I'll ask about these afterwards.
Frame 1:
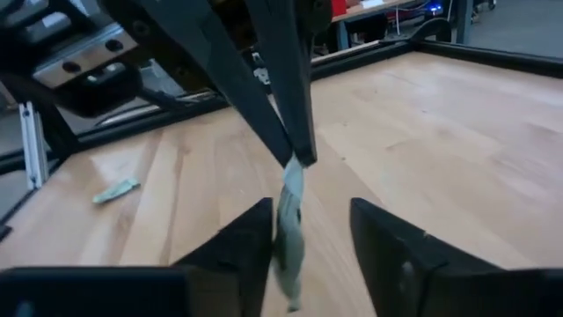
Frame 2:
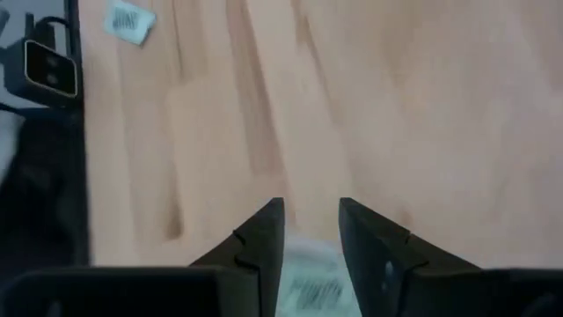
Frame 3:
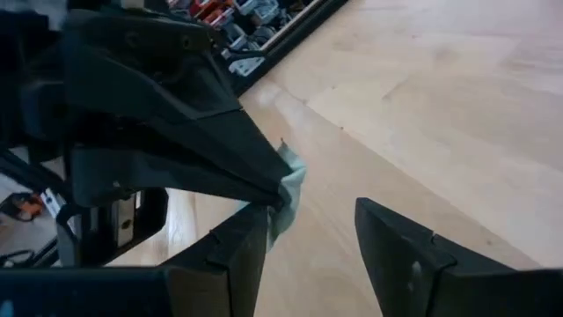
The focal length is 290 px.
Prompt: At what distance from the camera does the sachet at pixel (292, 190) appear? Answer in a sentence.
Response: The sachet at pixel (292, 190) is at a depth of 10.2 centimetres.

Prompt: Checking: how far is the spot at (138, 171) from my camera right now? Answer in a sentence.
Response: The scene depth at the spot at (138, 171) is 11.2 centimetres.

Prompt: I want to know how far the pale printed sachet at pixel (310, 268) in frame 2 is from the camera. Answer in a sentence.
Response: Relative to the camera, the pale printed sachet at pixel (310, 268) in frame 2 sits at a depth of 19.9 centimetres.

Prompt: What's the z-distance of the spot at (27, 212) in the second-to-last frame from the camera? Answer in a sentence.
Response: Looking through the camera, the spot at (27, 212) in the second-to-last frame is about 27.8 centimetres away.

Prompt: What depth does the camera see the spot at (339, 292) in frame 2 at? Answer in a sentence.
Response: Measured from the camera, the spot at (339, 292) in frame 2 is 18.5 centimetres away.

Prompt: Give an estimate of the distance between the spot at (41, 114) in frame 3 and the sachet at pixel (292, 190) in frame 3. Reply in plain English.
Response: Straight-line distance, the spot at (41, 114) in frame 3 to the sachet at pixel (292, 190) in frame 3: 9.8 centimetres.

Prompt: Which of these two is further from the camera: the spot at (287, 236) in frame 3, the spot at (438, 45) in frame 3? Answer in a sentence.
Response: Checking the spot at (287, 236) in frame 3 against the spot at (438, 45) in frame 3, the farther from the camera turns out to be the spot at (438, 45) in frame 3.

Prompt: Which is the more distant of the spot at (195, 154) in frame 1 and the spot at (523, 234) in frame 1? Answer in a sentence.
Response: Between the spot at (195, 154) in frame 1 and the spot at (523, 234) in frame 1, the more distant from the lens is the spot at (195, 154) in frame 1.

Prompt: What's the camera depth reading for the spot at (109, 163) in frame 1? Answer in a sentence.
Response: Along the camera's viewing axis, the spot at (109, 163) in frame 1 is 45.5 centimetres out.

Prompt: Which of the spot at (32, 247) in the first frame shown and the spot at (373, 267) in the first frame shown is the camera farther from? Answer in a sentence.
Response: Depth comparison of the spot at (32, 247) in the first frame shown and the spot at (373, 267) in the first frame shown: the farther is the spot at (32, 247) in the first frame shown.

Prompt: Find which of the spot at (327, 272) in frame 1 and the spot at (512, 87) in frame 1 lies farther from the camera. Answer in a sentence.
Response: Depth comparison of the spot at (327, 272) in frame 1 and the spot at (512, 87) in frame 1: the farther is the spot at (512, 87) in frame 1.

